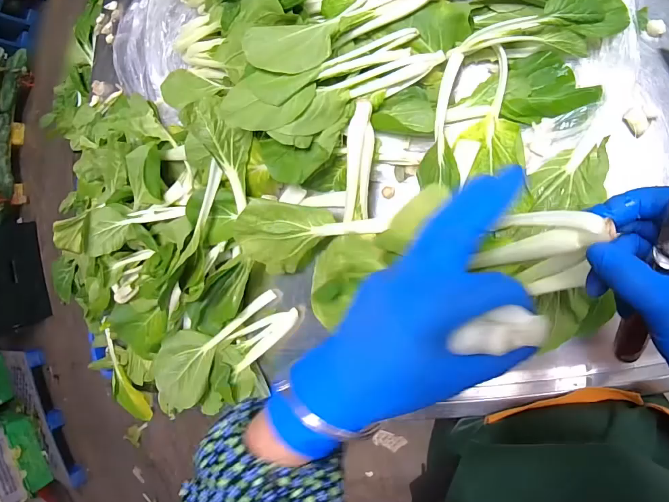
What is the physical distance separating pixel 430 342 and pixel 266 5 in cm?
41.3

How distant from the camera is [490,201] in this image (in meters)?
0.21

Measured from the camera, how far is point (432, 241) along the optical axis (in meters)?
0.22

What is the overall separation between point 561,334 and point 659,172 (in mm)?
208

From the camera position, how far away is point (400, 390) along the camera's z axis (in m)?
0.19

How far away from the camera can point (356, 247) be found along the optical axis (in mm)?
311

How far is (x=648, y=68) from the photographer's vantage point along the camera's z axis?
323mm

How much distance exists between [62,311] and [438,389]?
262.4cm

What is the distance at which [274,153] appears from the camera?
44.7 centimetres

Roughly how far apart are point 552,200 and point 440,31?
0.704ft

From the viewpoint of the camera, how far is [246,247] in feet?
1.60

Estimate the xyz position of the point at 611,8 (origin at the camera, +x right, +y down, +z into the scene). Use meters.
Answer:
(0.270, -0.263, 0.307)

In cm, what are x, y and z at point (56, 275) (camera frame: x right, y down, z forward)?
(-83.7, 6.3, 102.3)

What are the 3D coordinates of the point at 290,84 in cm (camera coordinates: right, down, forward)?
(-5.2, -17.1, 41.0)

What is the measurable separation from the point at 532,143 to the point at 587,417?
0.915ft

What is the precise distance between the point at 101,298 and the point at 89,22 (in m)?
0.83

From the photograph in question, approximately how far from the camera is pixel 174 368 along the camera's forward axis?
20.92 inches

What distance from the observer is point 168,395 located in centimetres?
54.1
